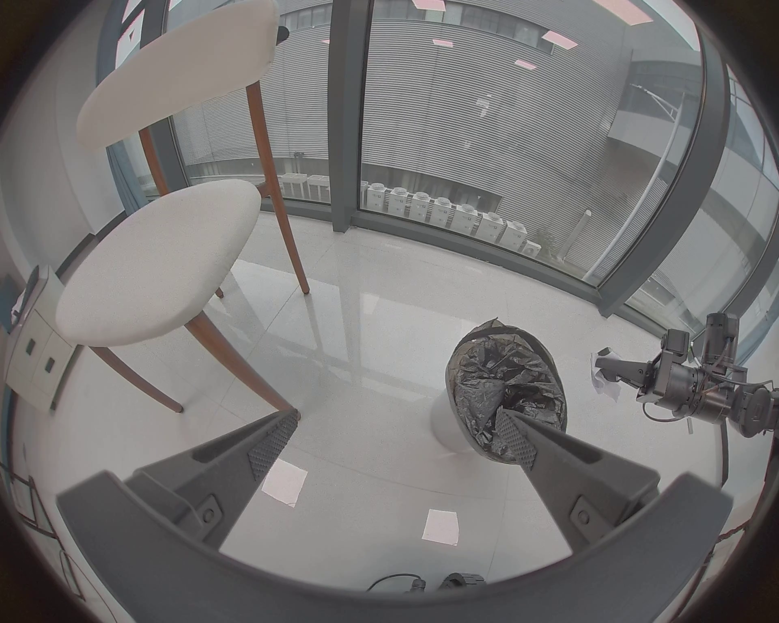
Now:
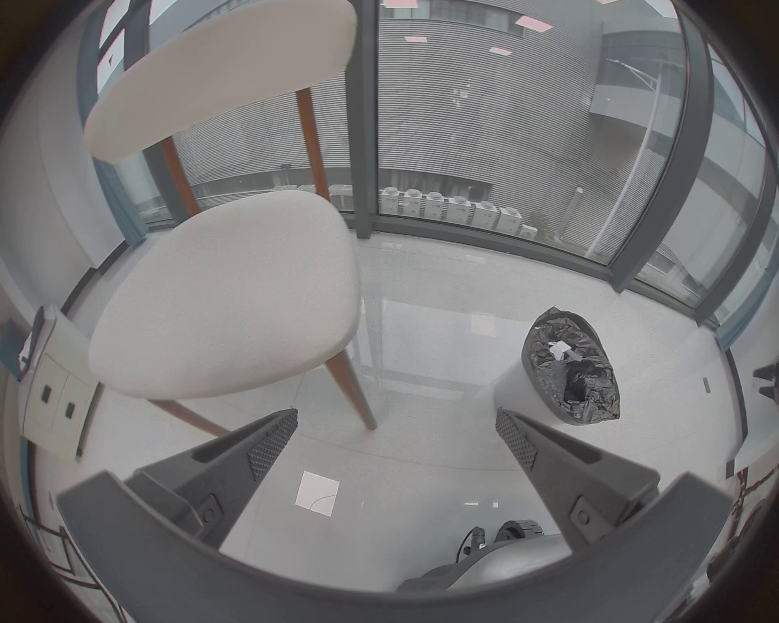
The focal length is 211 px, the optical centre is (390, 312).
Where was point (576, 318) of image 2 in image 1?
[527, 336]
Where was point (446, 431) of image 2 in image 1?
[369, 437]
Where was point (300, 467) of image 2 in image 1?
hidden
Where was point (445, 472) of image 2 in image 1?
[360, 479]
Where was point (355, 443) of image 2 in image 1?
hidden
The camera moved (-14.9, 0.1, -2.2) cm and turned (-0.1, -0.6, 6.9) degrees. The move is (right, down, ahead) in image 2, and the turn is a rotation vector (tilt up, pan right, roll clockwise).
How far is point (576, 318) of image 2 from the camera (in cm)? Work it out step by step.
Match in image 1: (527, 336)
Lens distortion: too large to triangulate
Depth by eye ≈ 39.1 cm
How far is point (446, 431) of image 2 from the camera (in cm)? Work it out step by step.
Match in image 1: (369, 437)
Lens distortion: too large to triangulate
Depth by eye ≈ 48.2 cm
